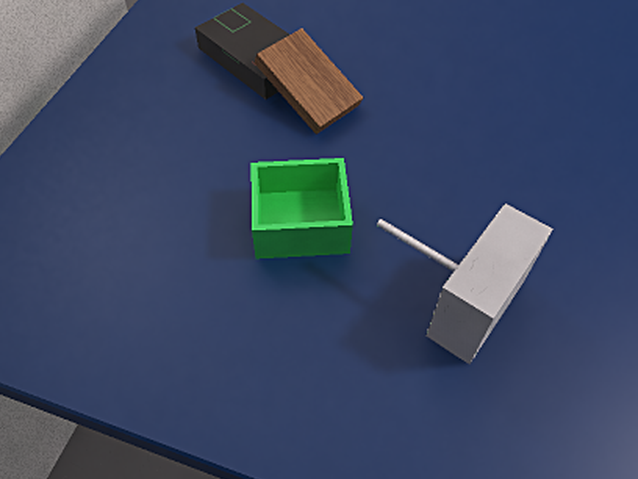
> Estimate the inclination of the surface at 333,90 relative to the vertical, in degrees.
69
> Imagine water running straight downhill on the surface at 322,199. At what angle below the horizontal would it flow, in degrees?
0
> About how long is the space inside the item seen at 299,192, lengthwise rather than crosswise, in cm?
6.3
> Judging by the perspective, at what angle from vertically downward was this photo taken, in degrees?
35
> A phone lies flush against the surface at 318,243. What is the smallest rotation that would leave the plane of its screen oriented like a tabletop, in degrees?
90
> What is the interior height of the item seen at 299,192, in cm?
3.3
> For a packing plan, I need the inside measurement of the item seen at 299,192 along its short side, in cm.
5.6
